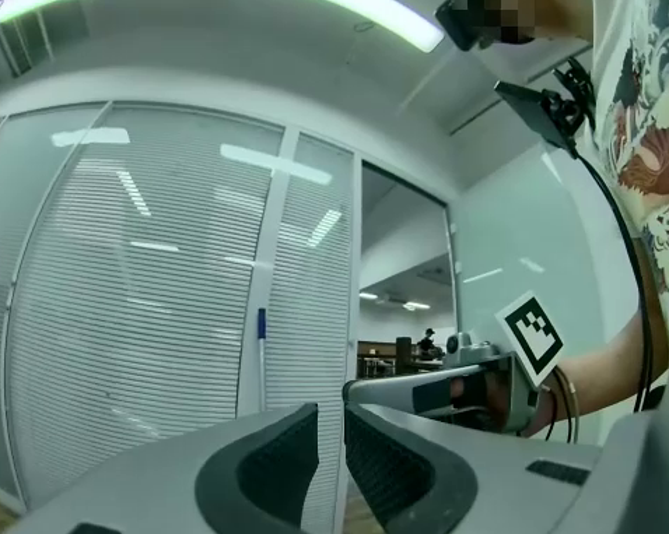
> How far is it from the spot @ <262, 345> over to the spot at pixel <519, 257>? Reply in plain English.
~5.7 feet
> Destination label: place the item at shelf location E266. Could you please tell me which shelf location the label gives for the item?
E266
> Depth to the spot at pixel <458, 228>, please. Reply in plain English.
Approximately 5.9 feet.
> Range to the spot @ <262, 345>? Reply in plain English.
About 2.8 feet from the camera.
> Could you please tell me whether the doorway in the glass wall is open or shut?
Open
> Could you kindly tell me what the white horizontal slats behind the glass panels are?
Window blinds
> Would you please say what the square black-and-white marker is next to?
The marker is next to the hand holding the grey gripper device on the right.
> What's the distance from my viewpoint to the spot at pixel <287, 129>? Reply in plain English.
That's 4.2 feet.
